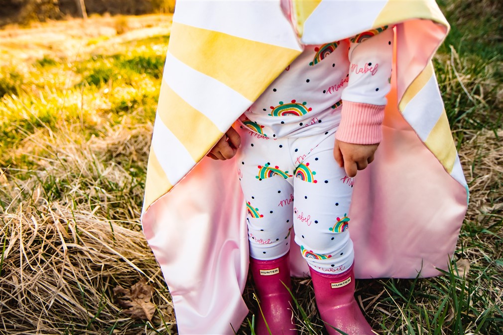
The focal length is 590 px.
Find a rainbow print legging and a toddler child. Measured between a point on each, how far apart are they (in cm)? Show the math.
Rainbow print legging: at (296, 198), depth: about 105.3 cm
Toddler child: at (311, 172), depth: about 101.3 cm
Offset across the image: about 5.3 cm
Depth offset = 105.3 - 101.3 = 4.0 cm
Straight-line distance = sqrt(offset across the image^2 + depth offset^2) = sqrt(5.3^2 + 4.0^2) = 6.6 cm
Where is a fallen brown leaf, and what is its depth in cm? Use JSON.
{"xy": [137, 300], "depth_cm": 120.0}
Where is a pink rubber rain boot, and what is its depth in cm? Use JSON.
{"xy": [273, 295], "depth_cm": 115.1}
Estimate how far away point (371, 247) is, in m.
1.215
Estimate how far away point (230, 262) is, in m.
1.181
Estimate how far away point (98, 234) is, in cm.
126.1
